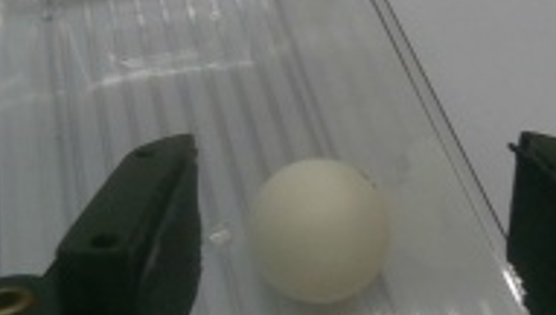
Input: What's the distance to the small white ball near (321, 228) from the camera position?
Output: 16.8 centimetres
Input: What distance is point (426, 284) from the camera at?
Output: 19.8 centimetres
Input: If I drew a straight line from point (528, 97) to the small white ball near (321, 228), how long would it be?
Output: 11.9 centimetres
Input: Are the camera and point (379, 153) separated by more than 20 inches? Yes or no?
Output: No
